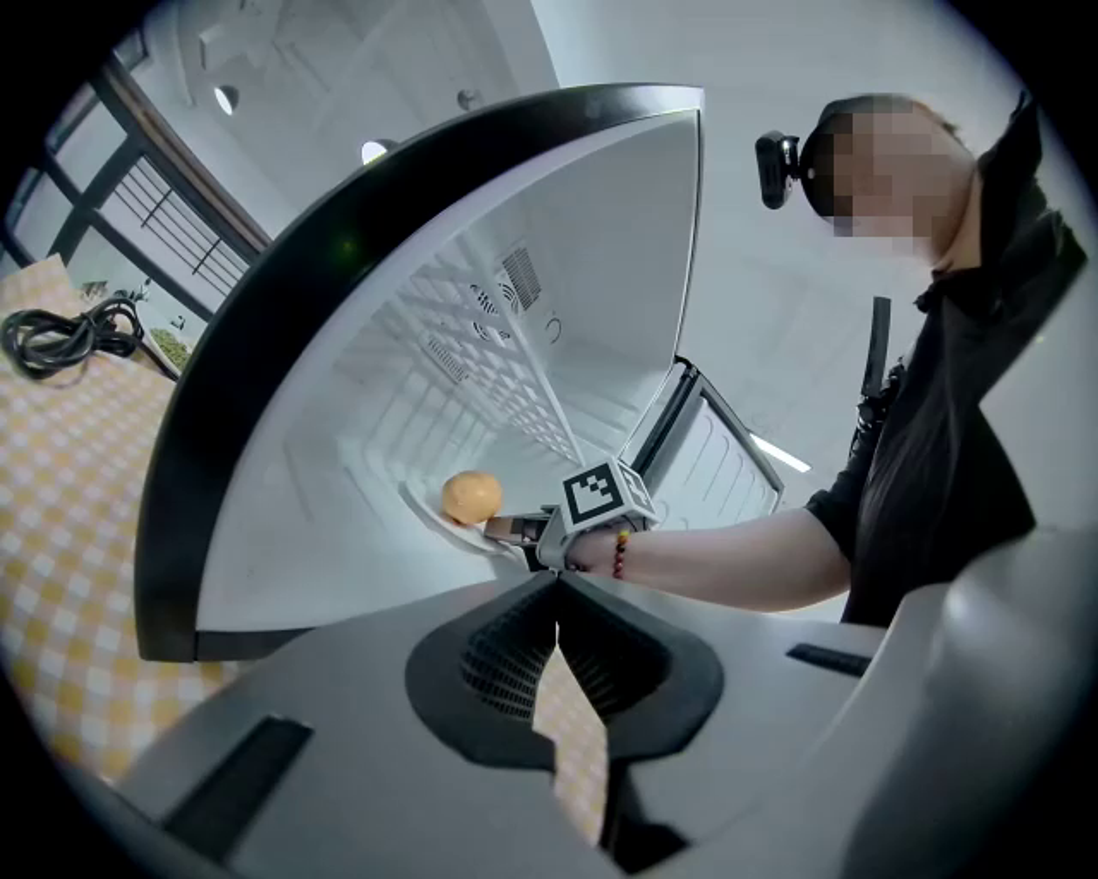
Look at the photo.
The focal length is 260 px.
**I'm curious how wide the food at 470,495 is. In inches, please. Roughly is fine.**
3 in

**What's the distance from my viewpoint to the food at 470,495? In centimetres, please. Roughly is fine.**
28 cm

